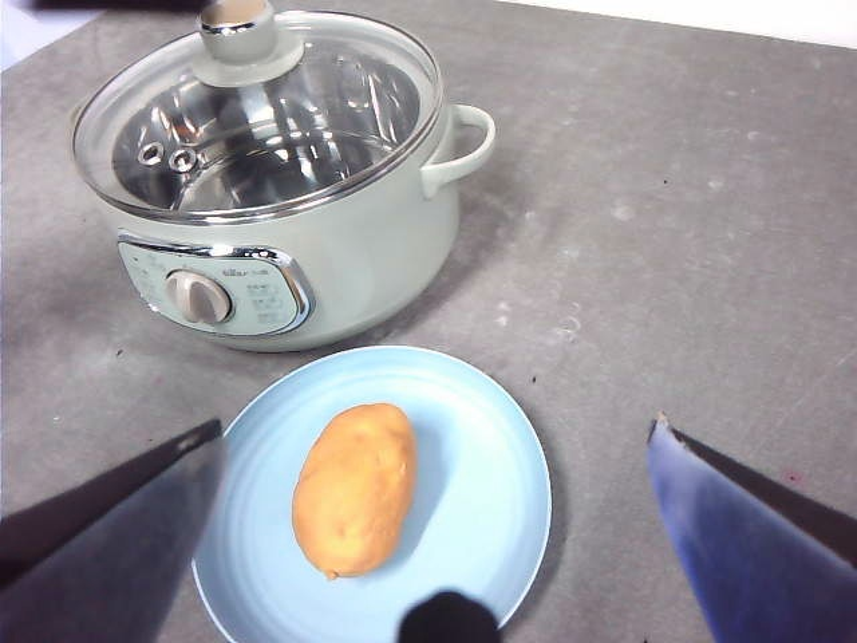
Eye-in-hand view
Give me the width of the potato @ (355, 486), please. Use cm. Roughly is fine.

6 cm

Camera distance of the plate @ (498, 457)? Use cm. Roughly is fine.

37 cm

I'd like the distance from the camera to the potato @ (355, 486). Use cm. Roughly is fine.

30 cm

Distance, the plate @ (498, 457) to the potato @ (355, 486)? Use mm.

100 mm

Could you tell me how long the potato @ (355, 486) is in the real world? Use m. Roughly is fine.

0.09 m

